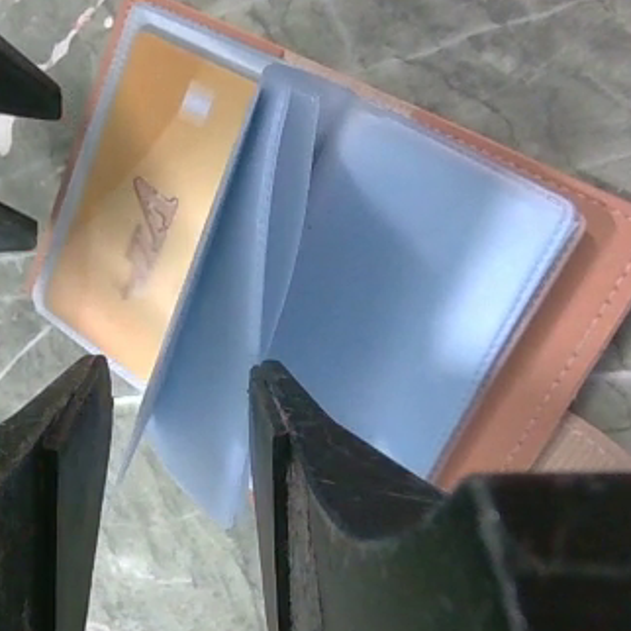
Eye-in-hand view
Seen through the front of a slide of this image, which side holds the card holder at column 614, row 275, right or left?
right
Which way does the raised leaf at column 214, row 285 travel if it's shoved outward, away from the photo's middle, left or right?
left
